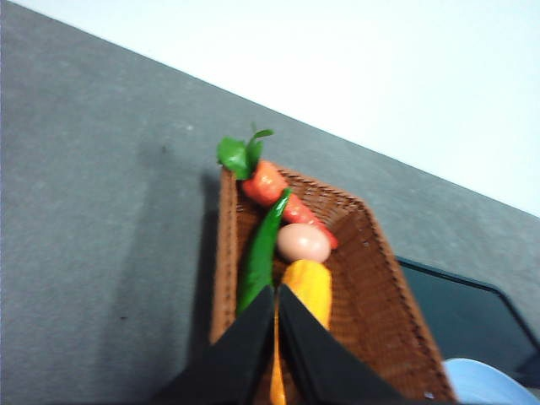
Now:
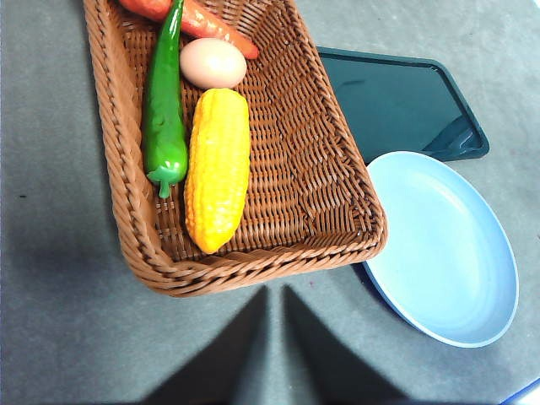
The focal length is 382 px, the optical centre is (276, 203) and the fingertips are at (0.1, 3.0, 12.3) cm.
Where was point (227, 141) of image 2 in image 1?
[313, 301]
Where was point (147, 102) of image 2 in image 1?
[246, 261]
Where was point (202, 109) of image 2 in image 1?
[292, 272]
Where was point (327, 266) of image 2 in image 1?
out of view
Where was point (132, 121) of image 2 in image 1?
[235, 271]
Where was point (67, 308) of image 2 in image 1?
out of view
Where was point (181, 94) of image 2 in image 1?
[272, 263]
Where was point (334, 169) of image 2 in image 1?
[408, 356]
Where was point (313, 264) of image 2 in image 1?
out of view
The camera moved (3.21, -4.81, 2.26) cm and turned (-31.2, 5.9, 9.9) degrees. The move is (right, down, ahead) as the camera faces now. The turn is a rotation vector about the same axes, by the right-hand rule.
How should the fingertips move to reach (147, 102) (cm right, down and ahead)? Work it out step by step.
In image 1: (246, 261)
Lens distortion: small
Without the rotation = (246, 261) rotated by (31.2, -5.9, -9.9) degrees = (194, 53)
Parallax in y = 53 − 102 = -49 px
Pixels from centre = 53 − 203 = -150 px
Depth = (focal length × move down − pixels from centre × move ahead) ÷ parallax = (382 × (-4.81) − (-150) × 2.26) ÷ (-49) = (-1837.42 − (-339)) ÷ (-49) = -1498.42 ÷ (-49) = 30.6 cm
Right of the camera = (x − centre x) × depth ÷ focal length = (147 − 276) × 30.6 ÷ 382 = -10.3 cm
Down from the camera = (y − centre y) × depth ÷ focal length = (102 − 203) × 30.6 ÷ 382 = -8.1 cm
From the fingertips = (right, down, depth) − fingertips = (-10.3, -8.1, 30.6) − (0.1, 3.0, 12.3) = (-10.4, -11.1, 18.3) cm
Between the fingers? no
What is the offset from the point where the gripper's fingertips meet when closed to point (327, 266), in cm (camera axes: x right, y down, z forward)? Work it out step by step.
In image 1: out of view, so can't triangulate
Depth ≈ 26.6 cm
Right of the camera = (x − centre x) × depth ÷ focal length = (327 − 276) × 26.6 ÷ 382 = 3.6 cm
Down from the camera = (y − centre y) × depth ÷ focal length = (266 − 203) × 26.6 ÷ 382 = 4.4 cm
From the fingertips = (right, down, depth) − fingertips = (3.6, 4.4, 26.6) − (0.1, 3.0, 12.3) = (3.5, 1.4, 14.3) cm
Between the fingers? no
